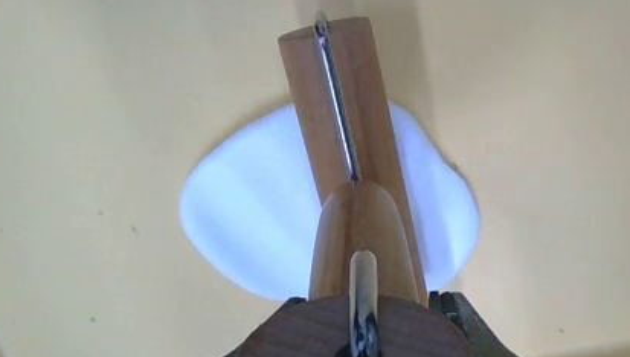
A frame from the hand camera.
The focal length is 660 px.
Input: What's the camera's distance to point (583, 186) (mm)?
Output: 232 mm.
Input: Estimate how far point (89, 182) lies from point (453, 241) in the physical scene. I need it in mm.
Output: My estimate is 146 mm.
Input: Range to point (205, 136) (mm)?
Output: About 258 mm from the camera.
Input: How far is it from point (205, 136) over to point (206, 118) (mm)?
Output: It comes to 7 mm.
Input: Between point (618, 217) and point (545, 160), what's the distance (mm)?
Output: That's roughly 36 mm.
Input: Order point (89, 182) and point (618, 217) by distance to the camera: which is closest?
Output: Point (618, 217), by the look of it.
Input: distance from camera to point (545, 160) (mm)?
Output: Somewhere near 232 mm.
